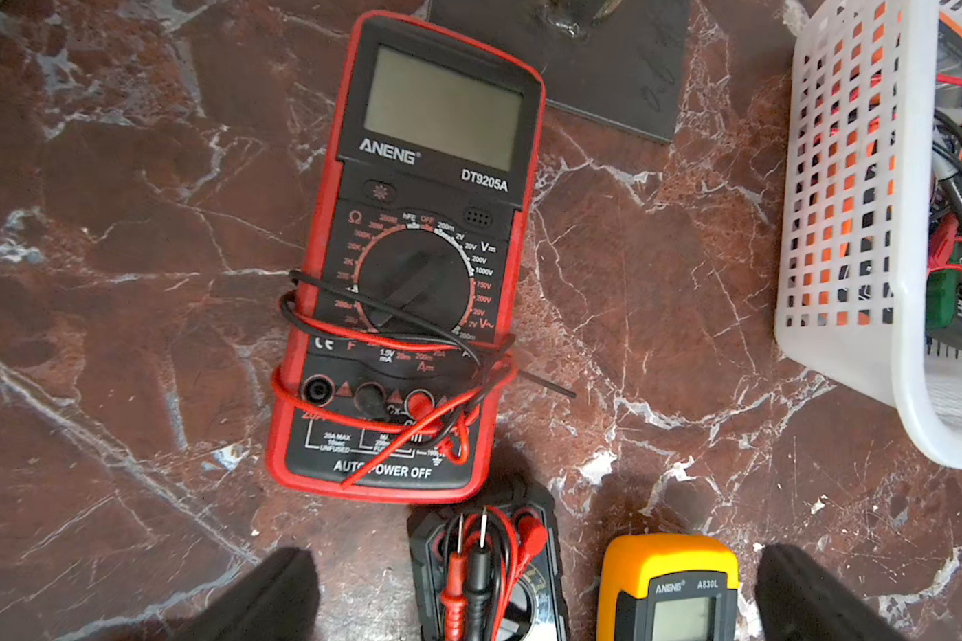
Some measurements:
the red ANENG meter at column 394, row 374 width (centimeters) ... 8
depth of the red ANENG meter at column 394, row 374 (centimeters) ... 18
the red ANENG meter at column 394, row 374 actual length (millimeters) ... 185
